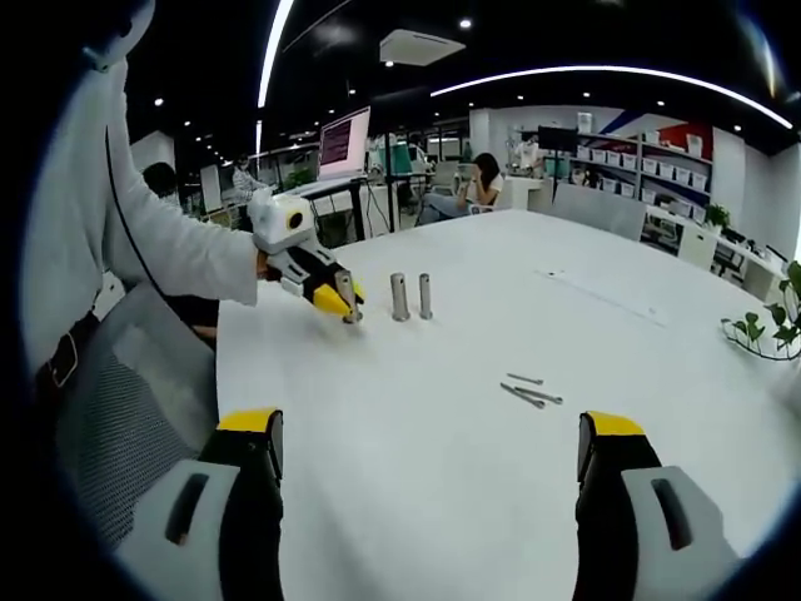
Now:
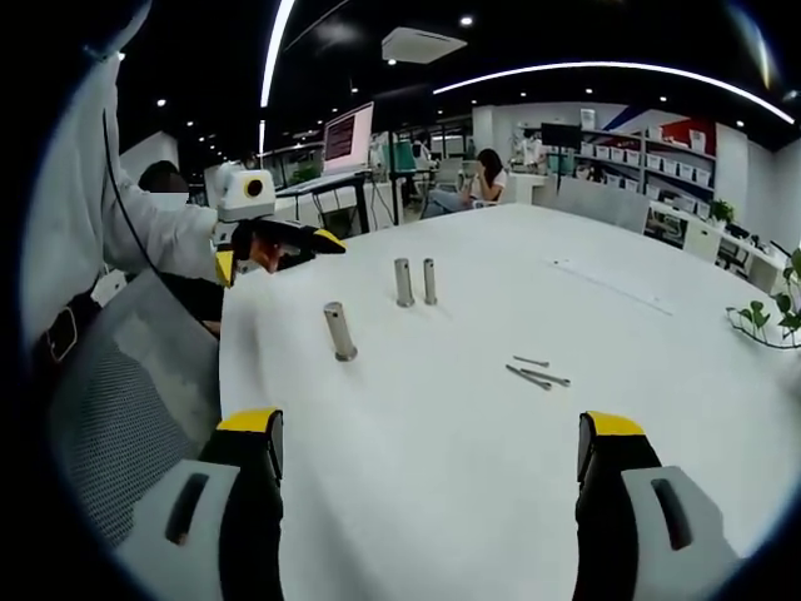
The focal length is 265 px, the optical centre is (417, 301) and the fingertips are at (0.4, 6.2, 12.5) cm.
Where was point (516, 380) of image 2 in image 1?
[510, 398]
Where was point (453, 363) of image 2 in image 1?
[448, 380]
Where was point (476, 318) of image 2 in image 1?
[471, 334]
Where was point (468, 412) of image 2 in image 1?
[463, 430]
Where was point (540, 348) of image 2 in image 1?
[534, 365]
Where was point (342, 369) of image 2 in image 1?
[339, 382]
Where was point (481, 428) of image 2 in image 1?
[475, 446]
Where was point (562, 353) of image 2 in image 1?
[556, 370]
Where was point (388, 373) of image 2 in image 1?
[385, 388]
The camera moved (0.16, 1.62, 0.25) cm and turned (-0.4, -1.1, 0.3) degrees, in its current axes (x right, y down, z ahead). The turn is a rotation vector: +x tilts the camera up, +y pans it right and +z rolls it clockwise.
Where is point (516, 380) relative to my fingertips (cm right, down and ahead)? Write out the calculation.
Match in image 1: (510, 398)
Lens distortion: too large to triangulate
Estimated depth ≈ 23.4 cm
Right of the camera ≈ 9.5 cm
Down from the camera ≈ 7.6 cm
From the fingertips = (right, down, depth) - fingertips = (9.5, 7.6, 23.4) - (0.4, 6.2, 12.5) = (9.1, 1.4, 10.9) cm
Would the fingertips close on that exact spot? no
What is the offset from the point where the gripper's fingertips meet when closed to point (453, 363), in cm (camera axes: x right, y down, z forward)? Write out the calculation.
Match in image 1: (448, 380)
Lens distortion: small
Corrected for the turn = (448, 380) rotated by (0.4, 1.1, -0.3) degrees = (454, 378)
Parallax in y = 378 - 363 = 15 px
Pixels from centre = 378 - 301 = 77 px
Depth = (focal length * move down - pixels from centre * move ahead) / parallax = (265 * 1.62 - 77 * 0.25) / 15 = (429.3 - 19.25) / 15 = 410.05 / 15 = 27.3 cm
Right of the camera ≈ 3.8 cm
Down from the camera ≈ 6.6 cm
From the fingertips = (right, down, depth) - fingertips = (3.8, 6.6, 27.3) - (0.4, 6.2, 12.5) = (3.4, 0.4, 14.8) cm
Would the fingertips close on that exact spot? no
